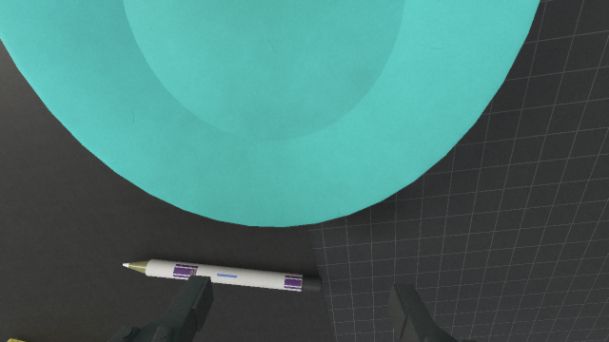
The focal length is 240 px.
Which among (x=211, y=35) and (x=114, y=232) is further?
(x=114, y=232)

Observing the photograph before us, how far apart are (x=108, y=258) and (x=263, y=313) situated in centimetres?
12.7

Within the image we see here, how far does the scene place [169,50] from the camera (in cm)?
12.1

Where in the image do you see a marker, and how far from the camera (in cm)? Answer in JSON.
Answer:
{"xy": [229, 275], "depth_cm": 17.7}

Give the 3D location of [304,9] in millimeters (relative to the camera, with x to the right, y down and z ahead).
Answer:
(0, -75, 113)

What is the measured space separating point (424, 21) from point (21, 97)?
21.5 cm

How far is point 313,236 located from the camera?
174 millimetres

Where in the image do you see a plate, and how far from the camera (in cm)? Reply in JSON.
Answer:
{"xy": [266, 93], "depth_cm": 12.9}

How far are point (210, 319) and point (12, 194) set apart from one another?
0.167 metres

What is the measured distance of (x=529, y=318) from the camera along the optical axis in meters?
0.207

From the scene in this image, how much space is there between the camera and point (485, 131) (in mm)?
141

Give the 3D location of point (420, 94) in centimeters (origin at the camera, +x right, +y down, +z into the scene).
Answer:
(5.7, -3.8, 12.1)

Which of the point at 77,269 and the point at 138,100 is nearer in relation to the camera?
the point at 138,100

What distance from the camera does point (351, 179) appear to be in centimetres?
13.7

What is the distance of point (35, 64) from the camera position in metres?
0.111

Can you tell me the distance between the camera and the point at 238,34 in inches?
4.64

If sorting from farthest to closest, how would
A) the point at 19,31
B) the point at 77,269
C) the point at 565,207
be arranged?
the point at 77,269
the point at 565,207
the point at 19,31

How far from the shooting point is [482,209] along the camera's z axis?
0.534 feet

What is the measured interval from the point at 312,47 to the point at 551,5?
0.114 meters
